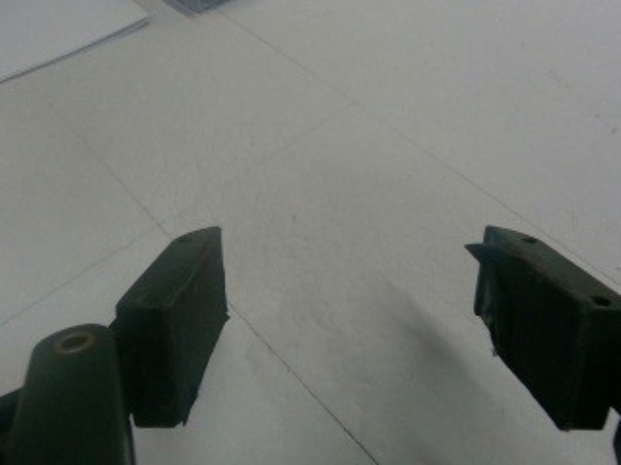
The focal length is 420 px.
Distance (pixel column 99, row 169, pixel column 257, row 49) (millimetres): 90
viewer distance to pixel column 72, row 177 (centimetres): 14
